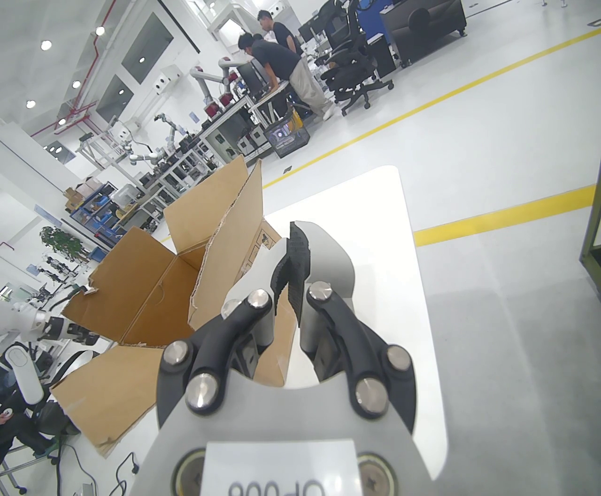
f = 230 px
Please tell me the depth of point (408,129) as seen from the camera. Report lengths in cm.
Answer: 182.5 cm.
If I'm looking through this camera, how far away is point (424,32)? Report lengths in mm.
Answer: 2477 mm.
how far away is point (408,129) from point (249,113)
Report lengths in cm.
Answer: 270.2 cm.
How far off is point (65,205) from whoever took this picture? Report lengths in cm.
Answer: 356.5 cm.
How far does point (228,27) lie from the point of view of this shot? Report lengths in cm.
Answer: 419.9 cm.
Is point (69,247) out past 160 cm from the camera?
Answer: Yes.
